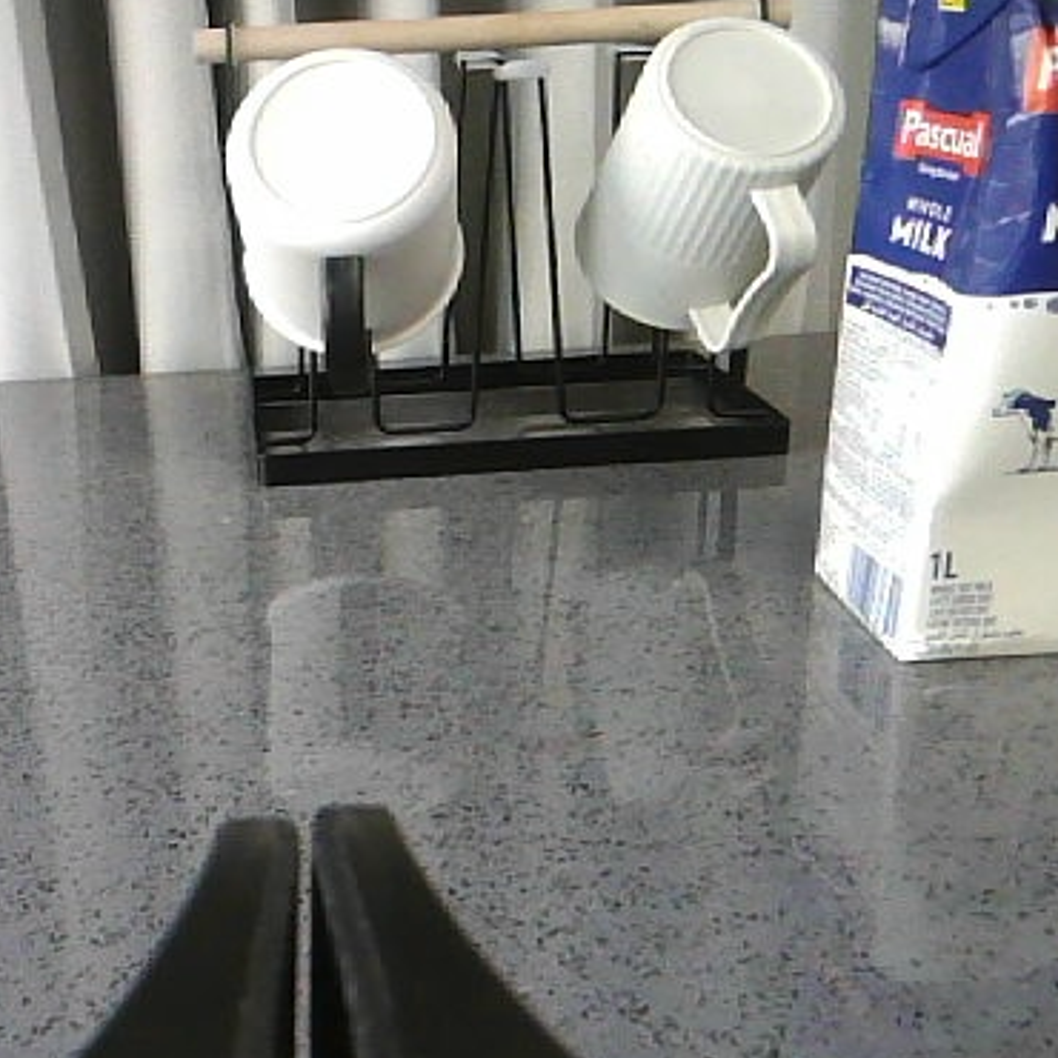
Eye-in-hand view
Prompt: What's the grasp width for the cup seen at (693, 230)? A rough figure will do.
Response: 8 centimetres

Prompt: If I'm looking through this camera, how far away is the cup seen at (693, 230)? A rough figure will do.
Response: 53 centimetres

